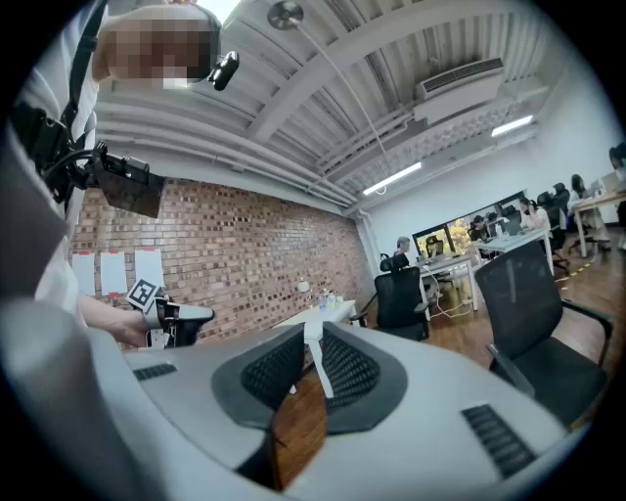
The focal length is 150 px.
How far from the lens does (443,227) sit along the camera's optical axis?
2.935 m

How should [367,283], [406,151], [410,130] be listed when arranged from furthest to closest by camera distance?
[367,283]
[406,151]
[410,130]

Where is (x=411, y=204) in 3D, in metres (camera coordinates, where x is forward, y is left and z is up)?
(3.297, -2.524, 1.126)

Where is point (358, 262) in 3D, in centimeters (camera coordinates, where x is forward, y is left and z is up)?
(352.8, -111.8, -36.9)

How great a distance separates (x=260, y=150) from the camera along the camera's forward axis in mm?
1381

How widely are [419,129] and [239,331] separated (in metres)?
3.506

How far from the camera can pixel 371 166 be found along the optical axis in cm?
289.1

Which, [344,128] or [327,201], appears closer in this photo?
[344,128]

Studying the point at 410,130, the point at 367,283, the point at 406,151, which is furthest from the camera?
the point at 367,283

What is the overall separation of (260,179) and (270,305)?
170.7 centimetres

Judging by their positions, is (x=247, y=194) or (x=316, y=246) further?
(x=316, y=246)

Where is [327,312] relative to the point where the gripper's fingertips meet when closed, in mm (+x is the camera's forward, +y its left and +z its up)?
(1320, -150, -610)

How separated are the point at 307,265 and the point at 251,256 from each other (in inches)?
33.99

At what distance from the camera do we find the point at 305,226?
2.387m

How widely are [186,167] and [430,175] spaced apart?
4252 millimetres

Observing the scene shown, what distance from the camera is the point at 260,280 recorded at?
1492 millimetres

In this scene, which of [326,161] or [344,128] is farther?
[326,161]

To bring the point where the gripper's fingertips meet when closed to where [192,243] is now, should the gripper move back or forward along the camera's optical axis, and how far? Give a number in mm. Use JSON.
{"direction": "forward", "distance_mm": 972}

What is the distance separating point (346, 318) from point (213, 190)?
2725 millimetres

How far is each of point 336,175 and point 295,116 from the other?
1317 mm

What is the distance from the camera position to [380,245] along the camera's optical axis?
3.822 meters

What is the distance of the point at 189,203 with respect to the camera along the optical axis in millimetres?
1132

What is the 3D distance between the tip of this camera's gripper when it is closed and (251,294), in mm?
1455

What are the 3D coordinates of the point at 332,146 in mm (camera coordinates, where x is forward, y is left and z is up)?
(2090, -305, 1637)

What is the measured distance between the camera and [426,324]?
883 mm

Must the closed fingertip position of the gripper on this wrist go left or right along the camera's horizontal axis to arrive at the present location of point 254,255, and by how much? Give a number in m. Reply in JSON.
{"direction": "left", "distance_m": 0.625}

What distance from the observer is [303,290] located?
68.84 inches
